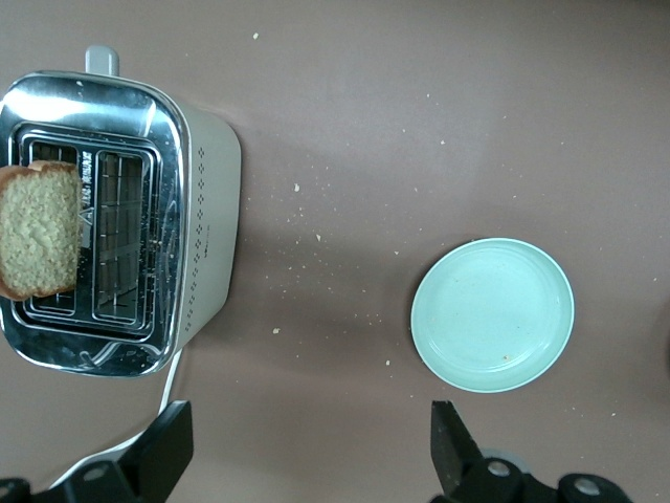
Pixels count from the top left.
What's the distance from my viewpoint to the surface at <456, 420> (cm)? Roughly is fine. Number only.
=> 13
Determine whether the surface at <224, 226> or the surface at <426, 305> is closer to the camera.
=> surface at <224, 226>
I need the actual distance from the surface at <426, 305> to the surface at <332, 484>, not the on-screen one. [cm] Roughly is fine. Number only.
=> 30
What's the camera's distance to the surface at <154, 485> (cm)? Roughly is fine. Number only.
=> 12
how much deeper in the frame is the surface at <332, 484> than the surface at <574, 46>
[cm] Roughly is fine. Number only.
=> 12
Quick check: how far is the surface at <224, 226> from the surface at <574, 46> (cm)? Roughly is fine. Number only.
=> 44
